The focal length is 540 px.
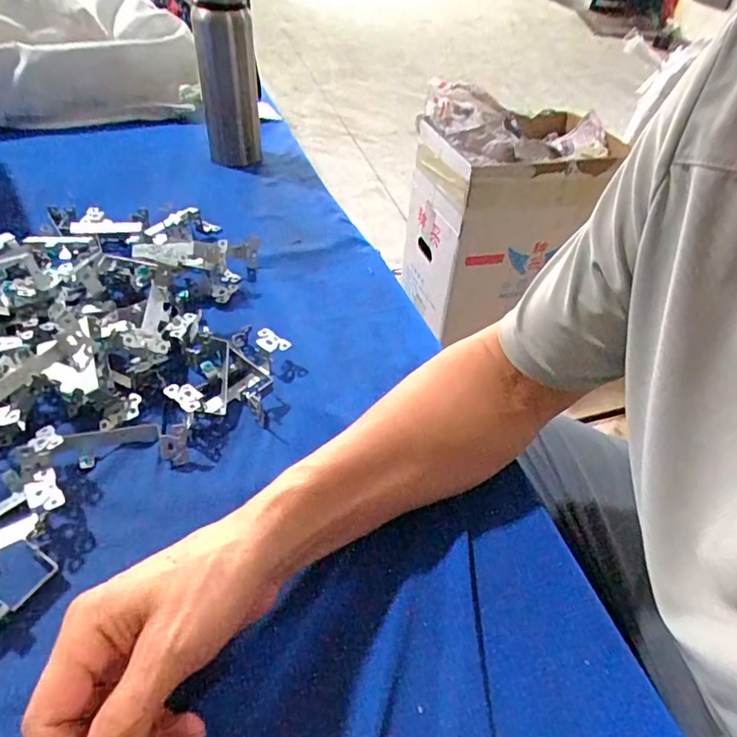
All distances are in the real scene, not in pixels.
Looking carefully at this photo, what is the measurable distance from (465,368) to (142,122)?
712mm

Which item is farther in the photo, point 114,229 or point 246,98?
point 246,98

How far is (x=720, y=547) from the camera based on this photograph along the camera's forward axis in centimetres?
26.9

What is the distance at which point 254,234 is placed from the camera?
61.8cm

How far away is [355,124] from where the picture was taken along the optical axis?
8.467ft

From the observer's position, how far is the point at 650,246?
28.4 centimetres

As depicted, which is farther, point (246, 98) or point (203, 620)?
point (246, 98)

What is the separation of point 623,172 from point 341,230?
39.6 centimetres

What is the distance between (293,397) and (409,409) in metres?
0.13

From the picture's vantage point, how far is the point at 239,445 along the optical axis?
0.42 metres

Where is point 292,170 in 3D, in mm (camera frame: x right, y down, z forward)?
(-109, -282, 772)

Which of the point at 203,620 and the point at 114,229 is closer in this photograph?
the point at 203,620

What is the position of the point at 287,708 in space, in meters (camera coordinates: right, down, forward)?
(-0.046, 0.190, 0.304)

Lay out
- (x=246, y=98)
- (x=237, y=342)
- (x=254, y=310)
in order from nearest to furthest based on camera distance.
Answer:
1. (x=237, y=342)
2. (x=254, y=310)
3. (x=246, y=98)

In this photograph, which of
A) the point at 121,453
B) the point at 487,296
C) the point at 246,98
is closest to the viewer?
the point at 121,453

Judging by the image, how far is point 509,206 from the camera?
1054 mm

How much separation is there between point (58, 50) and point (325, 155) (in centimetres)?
156.5

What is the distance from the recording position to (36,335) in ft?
1.46

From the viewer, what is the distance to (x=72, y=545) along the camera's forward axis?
349 millimetres

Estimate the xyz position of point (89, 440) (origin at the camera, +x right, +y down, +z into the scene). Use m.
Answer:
(-0.202, 0.052, 0.393)

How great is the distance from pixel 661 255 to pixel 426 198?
3.244 ft

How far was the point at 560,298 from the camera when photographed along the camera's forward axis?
34.3 cm

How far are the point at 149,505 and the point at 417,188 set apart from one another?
1.03m
